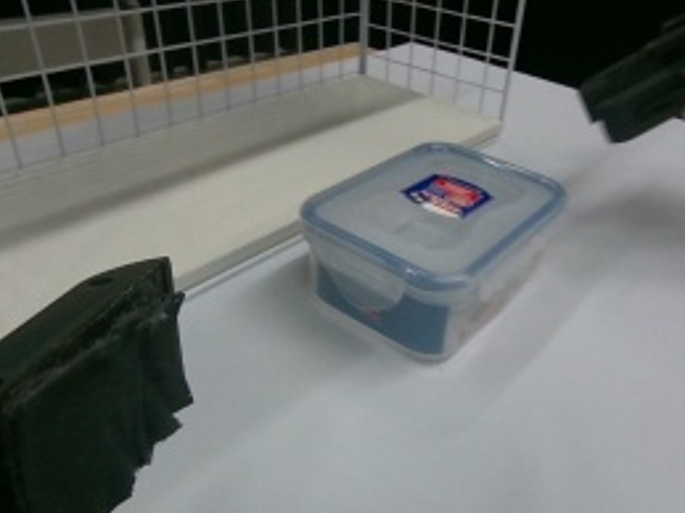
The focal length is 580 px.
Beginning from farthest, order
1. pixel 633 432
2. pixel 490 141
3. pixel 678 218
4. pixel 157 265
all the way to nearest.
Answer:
1. pixel 490 141
2. pixel 678 218
3. pixel 633 432
4. pixel 157 265

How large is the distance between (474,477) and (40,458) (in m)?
0.176

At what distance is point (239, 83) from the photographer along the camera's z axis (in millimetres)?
512

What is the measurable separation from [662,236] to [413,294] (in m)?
0.218

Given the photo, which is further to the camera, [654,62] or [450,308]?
[654,62]

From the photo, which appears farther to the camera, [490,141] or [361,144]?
[490,141]

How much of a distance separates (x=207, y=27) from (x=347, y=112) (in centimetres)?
17.6

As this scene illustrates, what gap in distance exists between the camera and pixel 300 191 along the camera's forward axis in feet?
1.169

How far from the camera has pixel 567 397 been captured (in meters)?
0.239

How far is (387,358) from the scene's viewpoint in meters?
0.258

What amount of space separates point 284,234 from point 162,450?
0.141m

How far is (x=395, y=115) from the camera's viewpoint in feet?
1.532

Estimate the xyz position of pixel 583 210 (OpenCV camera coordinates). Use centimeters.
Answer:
(16.4, -3.2, 37.8)

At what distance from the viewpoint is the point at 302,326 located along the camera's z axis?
276 millimetres

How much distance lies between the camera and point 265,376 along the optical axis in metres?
0.249

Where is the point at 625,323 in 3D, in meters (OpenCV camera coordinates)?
(0.145, 0.034, 0.280)

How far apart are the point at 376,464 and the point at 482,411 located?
52 mm

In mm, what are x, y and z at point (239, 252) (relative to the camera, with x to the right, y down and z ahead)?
(-52, -2, 305)

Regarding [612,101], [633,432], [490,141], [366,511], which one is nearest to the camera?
[366,511]

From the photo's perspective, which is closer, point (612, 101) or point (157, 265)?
point (157, 265)

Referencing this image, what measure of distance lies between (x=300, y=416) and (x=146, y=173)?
0.672ft

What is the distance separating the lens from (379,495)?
0.662 ft

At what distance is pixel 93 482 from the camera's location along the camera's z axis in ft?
0.235
